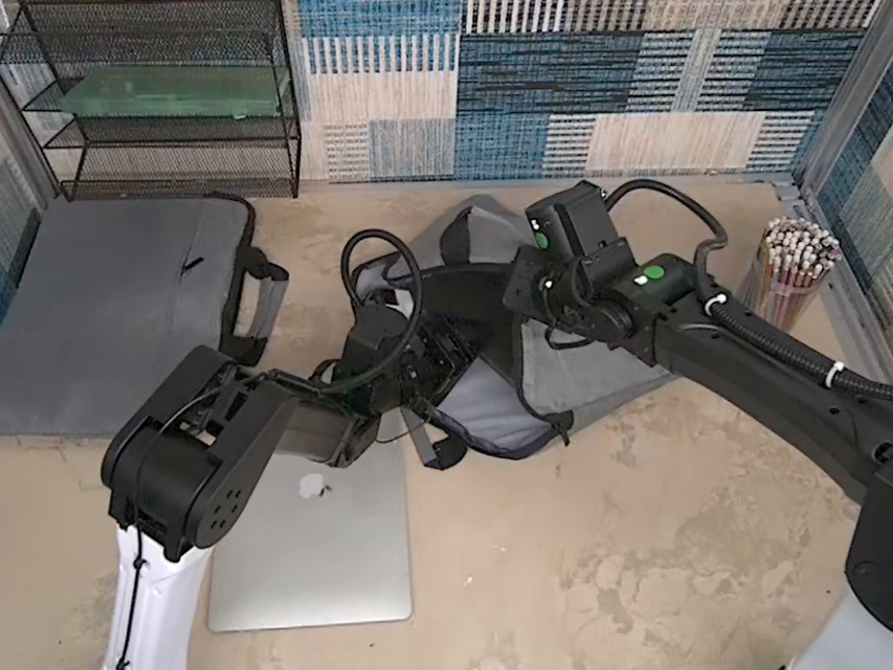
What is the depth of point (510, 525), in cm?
89.4
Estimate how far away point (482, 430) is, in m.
0.936
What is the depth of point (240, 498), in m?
0.567
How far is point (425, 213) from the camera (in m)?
1.194
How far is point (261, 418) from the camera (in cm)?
57.5
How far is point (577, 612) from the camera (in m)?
0.841
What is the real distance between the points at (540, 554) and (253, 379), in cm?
43.6
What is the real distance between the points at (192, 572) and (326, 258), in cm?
61.3
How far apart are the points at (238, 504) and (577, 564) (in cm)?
45.6
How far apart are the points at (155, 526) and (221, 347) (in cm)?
45.7
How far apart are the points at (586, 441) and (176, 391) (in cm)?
53.1
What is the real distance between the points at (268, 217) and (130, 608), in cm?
69.4
